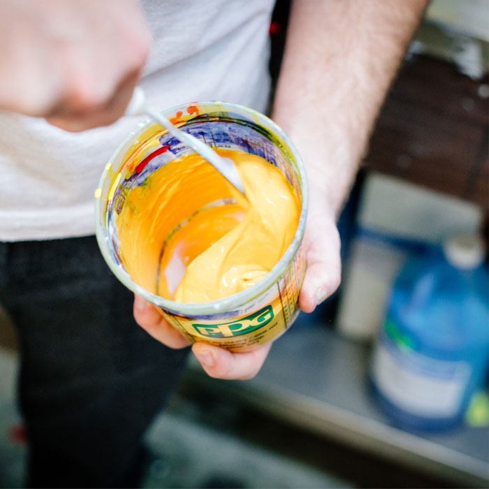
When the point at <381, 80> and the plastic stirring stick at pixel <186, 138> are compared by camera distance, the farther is the point at <381, 80>.
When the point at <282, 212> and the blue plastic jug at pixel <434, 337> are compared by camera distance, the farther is the blue plastic jug at pixel <434, 337>.
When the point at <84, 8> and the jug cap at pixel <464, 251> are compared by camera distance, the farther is the jug cap at pixel <464, 251>.
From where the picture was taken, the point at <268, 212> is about 53 cm away.
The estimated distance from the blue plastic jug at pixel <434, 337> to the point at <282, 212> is 44 cm.
